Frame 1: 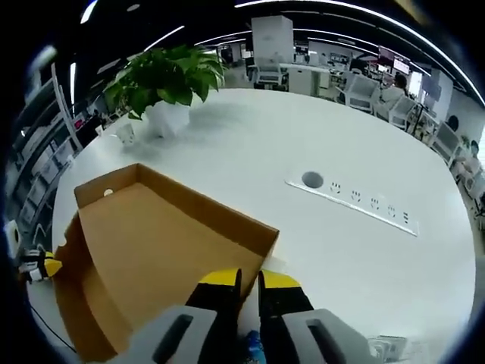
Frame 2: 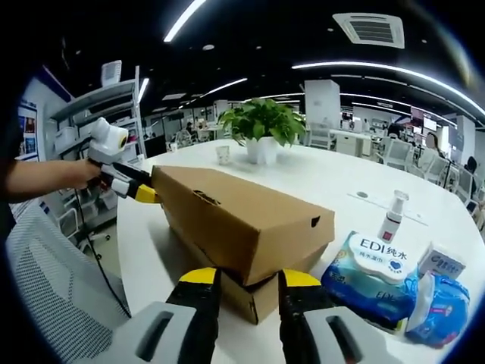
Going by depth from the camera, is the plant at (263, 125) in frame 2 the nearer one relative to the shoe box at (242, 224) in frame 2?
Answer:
No.
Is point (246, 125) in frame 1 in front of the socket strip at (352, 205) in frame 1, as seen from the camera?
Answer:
No.
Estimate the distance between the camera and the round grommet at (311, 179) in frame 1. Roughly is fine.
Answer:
As far as I can tell, the round grommet at (311, 179) in frame 1 is 272 millimeters from the camera.
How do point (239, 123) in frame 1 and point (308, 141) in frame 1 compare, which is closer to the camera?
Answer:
Weighing point (239, 123) in frame 1 against point (308, 141) in frame 1 for camera distance, the nearer is point (308, 141) in frame 1.
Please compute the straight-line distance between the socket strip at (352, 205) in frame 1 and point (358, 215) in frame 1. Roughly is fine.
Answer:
Point (358, 215) in frame 1 lies at a distance from the socket strip at (352, 205) in frame 1 of about 21 millimeters.
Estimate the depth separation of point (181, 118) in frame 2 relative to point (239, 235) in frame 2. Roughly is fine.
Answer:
With point (239, 235) in frame 2 set to zero depth, point (181, 118) in frame 2 sits at 5414 millimeters.
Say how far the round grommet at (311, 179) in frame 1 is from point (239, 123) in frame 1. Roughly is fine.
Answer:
Going straight from the round grommet at (311, 179) in frame 1 to point (239, 123) in frame 1 covers 295 millimeters.
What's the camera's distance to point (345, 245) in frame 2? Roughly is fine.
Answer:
The camera is separated from point (345, 245) in frame 2 by 184 millimeters.
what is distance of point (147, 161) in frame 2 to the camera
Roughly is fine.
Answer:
Point (147, 161) in frame 2 has a depth from the camera of 1140 millimeters.
